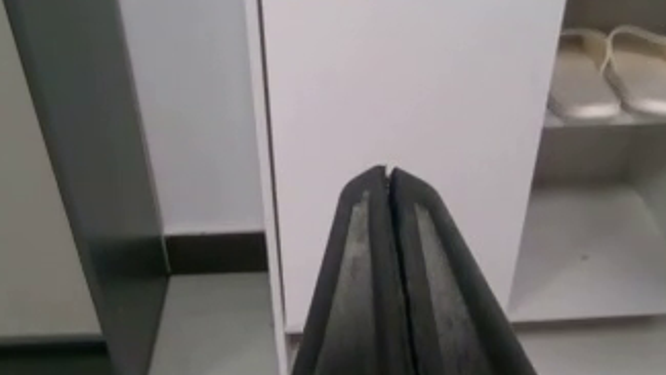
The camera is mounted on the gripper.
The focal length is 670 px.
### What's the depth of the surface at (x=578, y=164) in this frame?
about 90.9 centimetres

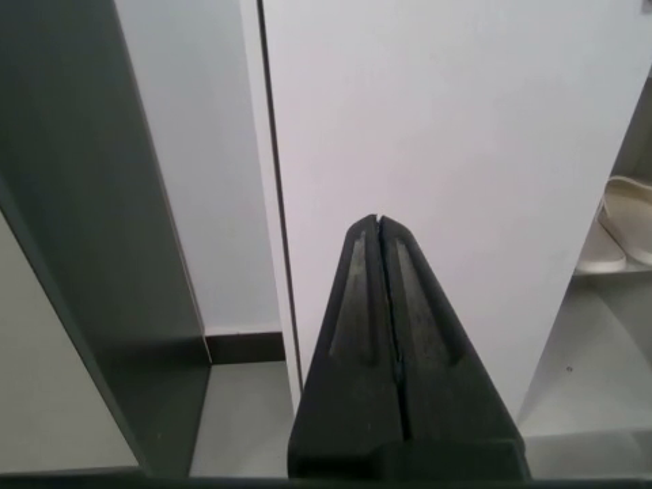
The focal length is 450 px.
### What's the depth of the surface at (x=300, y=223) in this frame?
about 32.6 centimetres

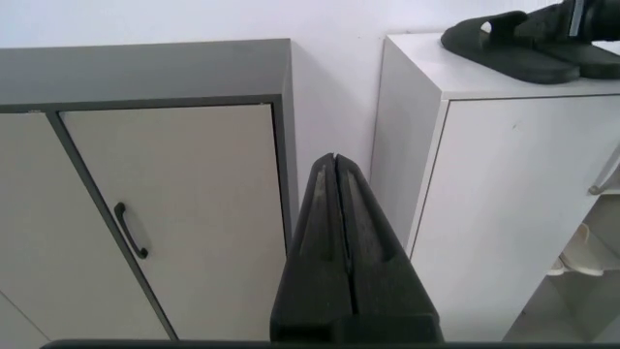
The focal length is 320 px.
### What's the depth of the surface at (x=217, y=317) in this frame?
about 58.4 centimetres

